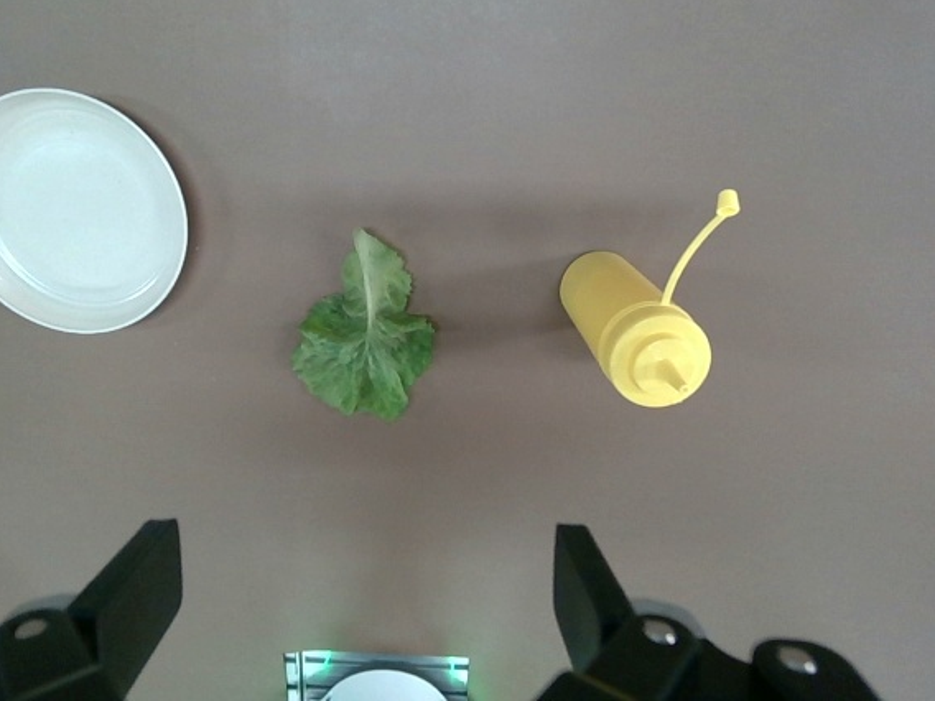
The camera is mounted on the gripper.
As the camera sees it, on which side, left or right, is the leaf free to be touched without a sideways swipe also catching the yellow bottle located at (x=651, y=348)? Answer in JSON.
Answer: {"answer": "left"}
With x set to the leaf's center column, would img[:, x:] contain the yellow bottle located at (x=651, y=348)'s center? Answer in JSON.
Answer: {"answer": "yes"}
If a function returns true when its first argument is farther from the camera, does `check(the yellow bottle located at (x=651, y=348), the leaf)` return true? Answer in JSON.
Answer: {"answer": "no"}
To make 'the yellow bottle located at (x=651, y=348) is ___ the camera than the leaf' true, which would you put in the blank, farther from or closer to? Answer in JSON.
Answer: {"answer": "closer to"}
